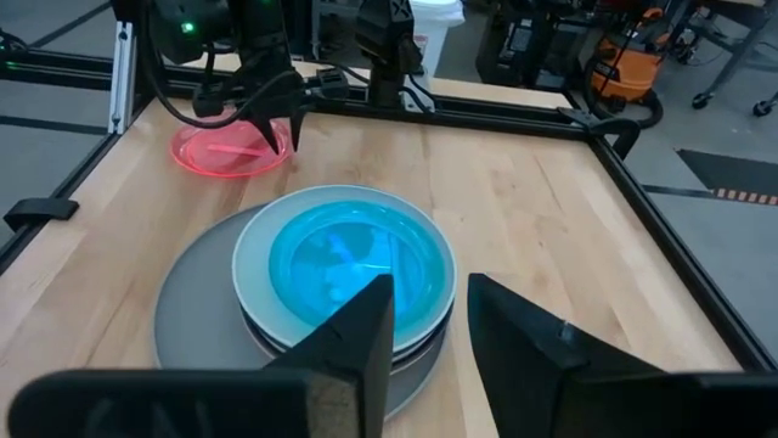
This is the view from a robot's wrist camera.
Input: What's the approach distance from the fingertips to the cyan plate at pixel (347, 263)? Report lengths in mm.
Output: 234 millimeters
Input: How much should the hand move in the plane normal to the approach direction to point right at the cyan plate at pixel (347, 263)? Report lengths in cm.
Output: left by 5.1 centimeters / down by 11.1 centimeters
